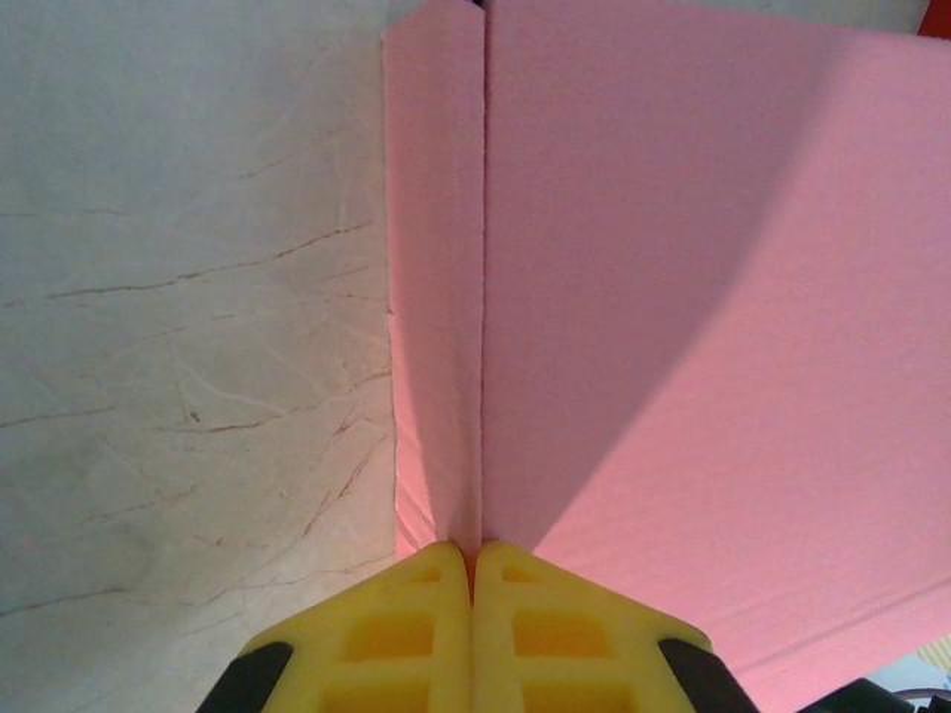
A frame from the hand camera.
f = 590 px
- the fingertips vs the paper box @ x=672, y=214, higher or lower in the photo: Lower.
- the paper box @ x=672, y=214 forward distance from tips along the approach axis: 1.7 cm.
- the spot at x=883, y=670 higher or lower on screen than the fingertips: Lower.
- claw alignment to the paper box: Right by 2.9 cm / up by 5.4 cm.
